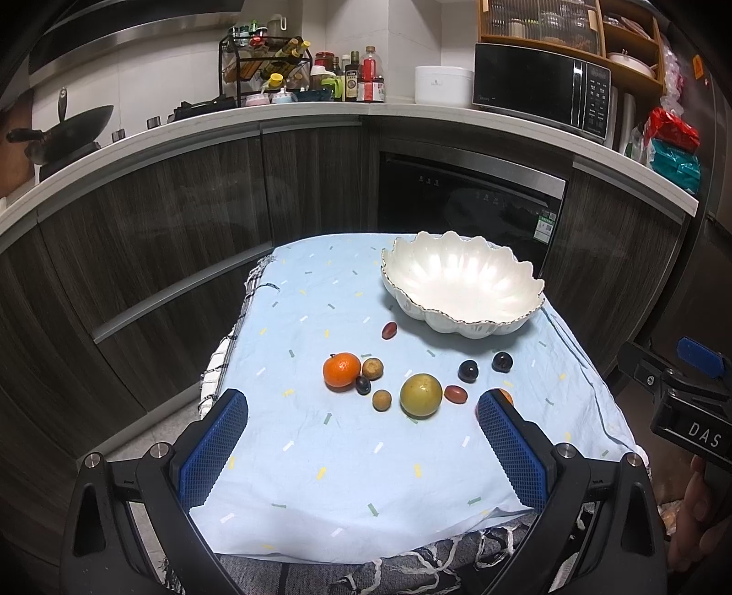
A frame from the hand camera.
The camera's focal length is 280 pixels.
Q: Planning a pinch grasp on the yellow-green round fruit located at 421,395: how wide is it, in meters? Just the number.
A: 0.047
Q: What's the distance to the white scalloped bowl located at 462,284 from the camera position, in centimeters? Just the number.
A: 50.1
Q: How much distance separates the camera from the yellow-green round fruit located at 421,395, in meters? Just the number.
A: 0.279
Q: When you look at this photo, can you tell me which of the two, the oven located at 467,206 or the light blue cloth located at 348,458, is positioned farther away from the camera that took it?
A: oven
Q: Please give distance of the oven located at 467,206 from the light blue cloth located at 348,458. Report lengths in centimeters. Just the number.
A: 69.3
